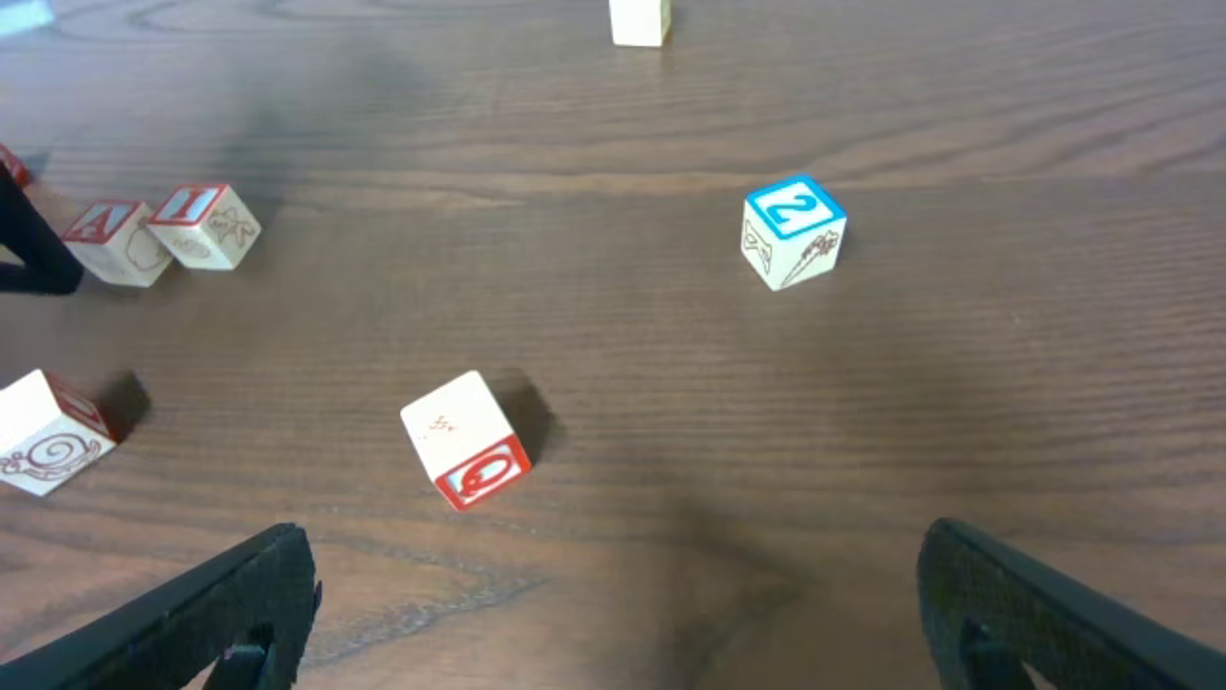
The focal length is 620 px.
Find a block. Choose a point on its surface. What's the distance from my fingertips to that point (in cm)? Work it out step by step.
Where the fingertips would meet: pixel (606, 570), depth ≈ 9.5 cm
Block: pixel (462, 434), depth ≈ 20.6 cm
Ahead = object depth - fingertip depth = 20.6 - 9.5 = 11.1 cm
Right of the fingertips ≈ -4.8 cm
Down from the fingertips ≈ -0.5 cm
Distance = sqrt(ahead^2 + right^2 + down^2) = sqrt(11.1^2 + (-4.8)^2 + (-0.5)^2) = 12.1 cm
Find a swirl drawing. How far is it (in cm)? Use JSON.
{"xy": [62, 453], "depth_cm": 23.4}
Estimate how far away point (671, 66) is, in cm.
36.5
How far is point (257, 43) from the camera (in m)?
0.440
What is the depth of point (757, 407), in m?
0.229
